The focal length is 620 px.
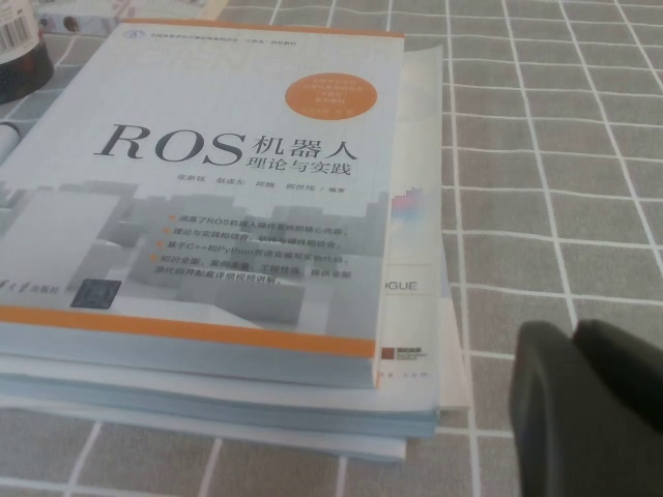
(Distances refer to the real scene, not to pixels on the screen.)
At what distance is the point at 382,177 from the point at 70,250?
141mm

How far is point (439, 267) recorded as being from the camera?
0.287 meters

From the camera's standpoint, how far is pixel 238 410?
241 millimetres

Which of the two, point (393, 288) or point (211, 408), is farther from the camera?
point (393, 288)

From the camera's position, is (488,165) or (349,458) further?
(488,165)

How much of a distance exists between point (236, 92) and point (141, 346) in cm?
17.4

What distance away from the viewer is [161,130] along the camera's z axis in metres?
0.324

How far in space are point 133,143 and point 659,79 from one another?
14.32 inches

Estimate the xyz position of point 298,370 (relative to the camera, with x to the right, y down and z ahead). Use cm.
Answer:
(-0.9, 4.2, 23.1)

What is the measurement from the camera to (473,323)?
28.3cm

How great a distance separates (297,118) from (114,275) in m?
0.134

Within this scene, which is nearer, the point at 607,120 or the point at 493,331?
the point at 493,331

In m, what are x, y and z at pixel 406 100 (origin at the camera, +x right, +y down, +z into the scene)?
(0.051, -0.095, 0.385)

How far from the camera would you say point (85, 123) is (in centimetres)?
33.0

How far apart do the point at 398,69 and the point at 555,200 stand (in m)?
0.118

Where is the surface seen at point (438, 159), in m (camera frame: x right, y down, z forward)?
(0.063, -0.053, 0.345)

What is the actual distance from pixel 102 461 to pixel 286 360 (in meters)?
0.079

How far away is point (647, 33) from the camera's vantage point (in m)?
0.499

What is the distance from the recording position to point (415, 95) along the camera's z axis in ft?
1.283

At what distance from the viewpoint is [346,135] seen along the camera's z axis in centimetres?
32.1

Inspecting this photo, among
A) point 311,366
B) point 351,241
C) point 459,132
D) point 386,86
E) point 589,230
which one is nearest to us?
point 311,366

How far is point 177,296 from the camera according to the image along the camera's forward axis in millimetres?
242

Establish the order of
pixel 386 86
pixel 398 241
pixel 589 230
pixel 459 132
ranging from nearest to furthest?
1. pixel 398 241
2. pixel 589 230
3. pixel 386 86
4. pixel 459 132
